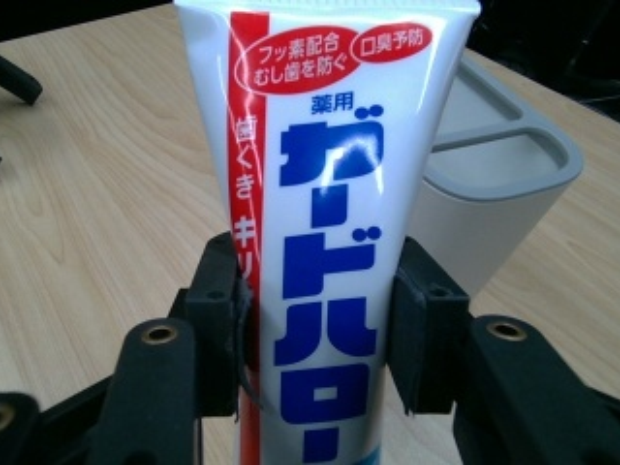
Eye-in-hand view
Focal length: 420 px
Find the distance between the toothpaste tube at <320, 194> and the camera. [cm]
Approximately 7.7 cm
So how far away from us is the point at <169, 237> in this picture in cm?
Approximately 27.3 cm
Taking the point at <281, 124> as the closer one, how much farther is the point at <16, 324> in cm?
Approximately 14.8 cm
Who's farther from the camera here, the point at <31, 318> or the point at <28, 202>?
The point at <28, 202>
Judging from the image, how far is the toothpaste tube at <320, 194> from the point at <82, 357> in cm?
Approximately 19.9 cm
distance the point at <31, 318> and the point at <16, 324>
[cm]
Approximately 0.8 cm
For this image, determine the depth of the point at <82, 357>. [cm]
Approximately 21.4 cm
